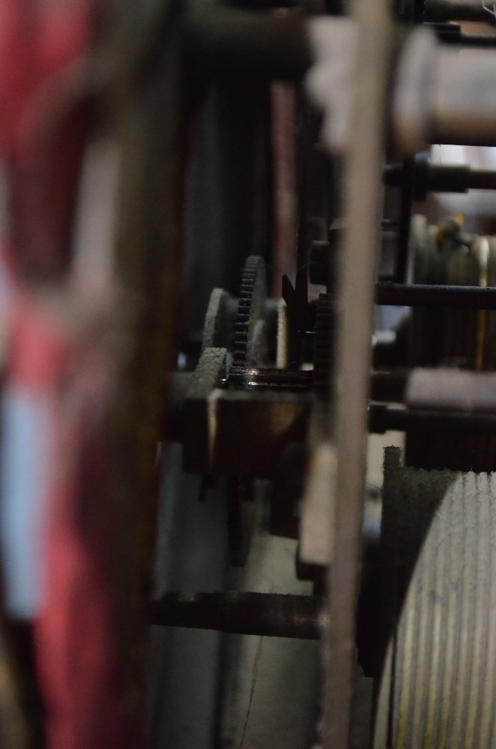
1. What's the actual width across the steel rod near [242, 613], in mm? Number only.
34
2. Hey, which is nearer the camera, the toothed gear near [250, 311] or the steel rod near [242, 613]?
steel rod
